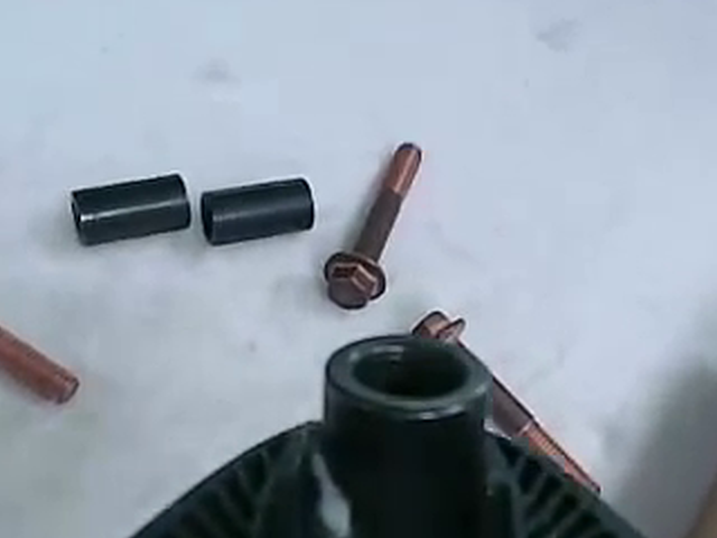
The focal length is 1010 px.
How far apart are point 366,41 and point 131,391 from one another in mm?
175

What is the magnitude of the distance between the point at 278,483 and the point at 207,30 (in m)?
0.30

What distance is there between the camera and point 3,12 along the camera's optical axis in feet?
1.25

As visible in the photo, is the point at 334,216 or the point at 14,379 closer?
the point at 14,379

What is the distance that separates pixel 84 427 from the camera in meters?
0.29

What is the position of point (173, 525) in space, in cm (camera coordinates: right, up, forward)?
(-2.0, -2.7, 10.9)

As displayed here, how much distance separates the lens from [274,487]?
0.384ft

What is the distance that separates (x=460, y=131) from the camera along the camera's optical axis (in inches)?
14.81

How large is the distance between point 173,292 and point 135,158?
0.06m

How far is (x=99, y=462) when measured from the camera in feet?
0.92

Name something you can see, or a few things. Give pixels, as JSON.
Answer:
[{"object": "black sleeve", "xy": [404, 406]}]

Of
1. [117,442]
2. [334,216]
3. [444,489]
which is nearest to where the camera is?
[444,489]

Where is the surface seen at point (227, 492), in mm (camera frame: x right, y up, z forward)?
(-15, -25, 116)

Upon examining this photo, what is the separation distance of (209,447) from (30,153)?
4.79 inches

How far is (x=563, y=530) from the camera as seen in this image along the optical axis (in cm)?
10.7

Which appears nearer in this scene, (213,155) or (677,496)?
(677,496)

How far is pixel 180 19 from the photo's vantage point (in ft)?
1.28

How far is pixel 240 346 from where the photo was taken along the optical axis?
309 mm
